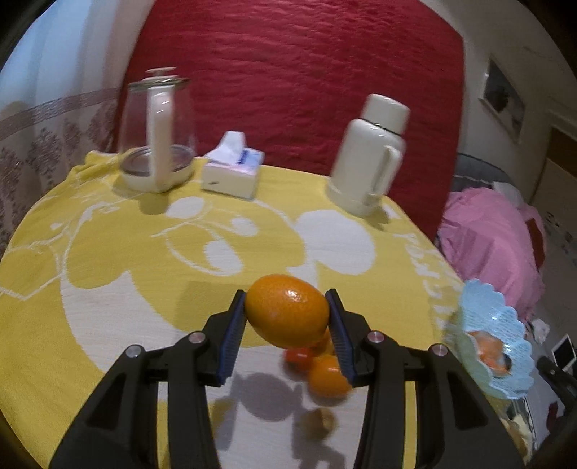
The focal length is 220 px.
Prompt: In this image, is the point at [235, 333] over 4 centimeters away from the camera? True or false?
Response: true

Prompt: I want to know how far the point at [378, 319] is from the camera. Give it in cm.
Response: 24.0 centimeters

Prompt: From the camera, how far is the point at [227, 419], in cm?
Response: 12.3 centimeters

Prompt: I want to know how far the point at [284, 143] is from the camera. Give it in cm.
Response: 84.0 centimeters

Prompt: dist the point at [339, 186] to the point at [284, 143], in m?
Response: 0.500 meters

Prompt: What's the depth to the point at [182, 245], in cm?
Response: 25.1 centimeters

